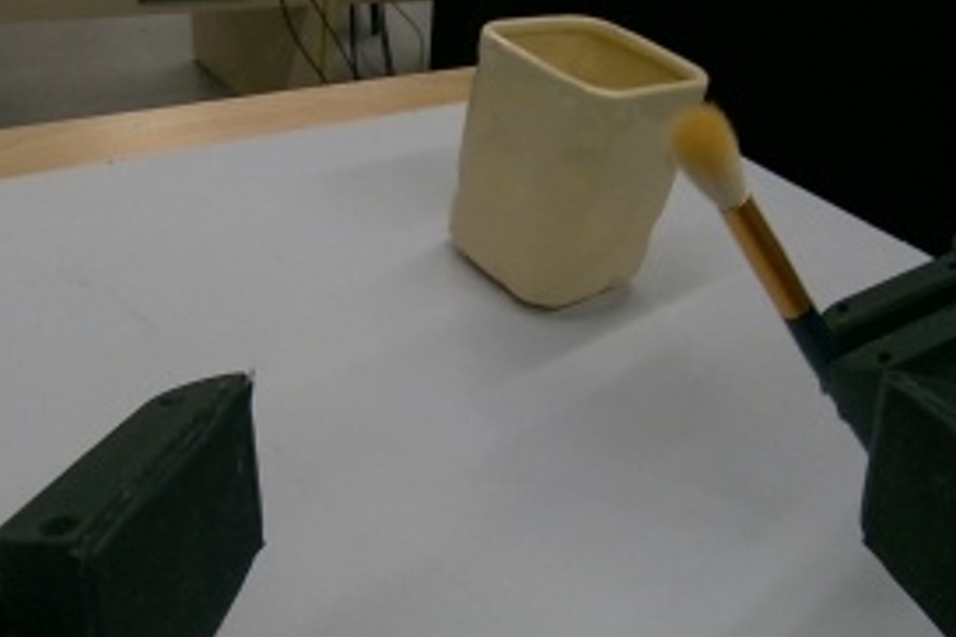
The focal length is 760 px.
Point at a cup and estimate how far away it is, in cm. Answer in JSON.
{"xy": [579, 96], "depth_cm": 29.1}
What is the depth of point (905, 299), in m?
0.188
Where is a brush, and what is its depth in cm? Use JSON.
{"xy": [702, 134], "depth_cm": 14.0}
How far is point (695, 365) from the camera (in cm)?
34.8
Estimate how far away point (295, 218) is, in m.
0.386
